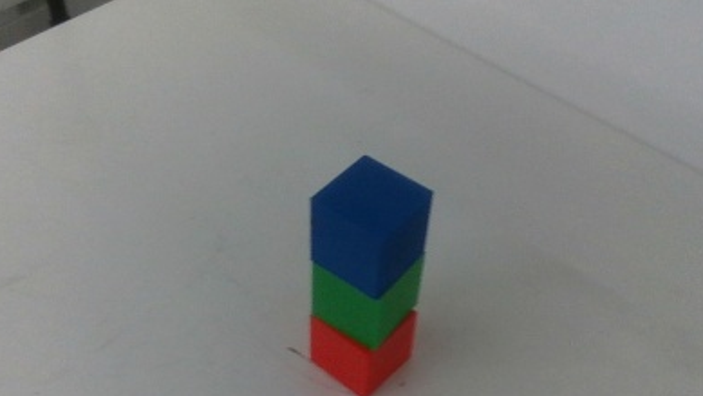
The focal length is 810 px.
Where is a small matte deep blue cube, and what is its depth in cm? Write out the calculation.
Location: (371, 205)
Opposite edges: (336, 275), (399, 174)
Apparent span = √((399 - 336)² + (275 - 174)²) = 119 px
Real span ≈ 6.9 cm
Distance from the camera = focal length · real span / apparent span = 810 · 6.9 / 119 = 47.0 cm
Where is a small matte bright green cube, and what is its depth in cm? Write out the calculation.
Location: (364, 315)
Opposite edges: (313, 308), (415, 301)
Apparent span = √((415 - 313)² + (308 - 301)²) = 102 px
Real span ≈ 6.5 cm
Distance from the camera = focal length · real span / apparent span = 810 · 6.5 / 102 = 51.6 cm
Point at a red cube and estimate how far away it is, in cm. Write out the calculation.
Location: (360, 366)
Opposite edges: (311, 359), (411, 354)
Apparent span = √((411 - 311)² + (359 - 354)²) = 100 px
Real span ≈ 6.7 cm
Distance from the camera = focal length · real span / apparent span = 810 · 6.7 / 100 = 54.3 cm
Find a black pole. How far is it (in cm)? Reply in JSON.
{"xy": [55, 4], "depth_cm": 89.5}
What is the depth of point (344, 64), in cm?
79.6
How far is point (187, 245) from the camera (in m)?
0.63
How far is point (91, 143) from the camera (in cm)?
70.8
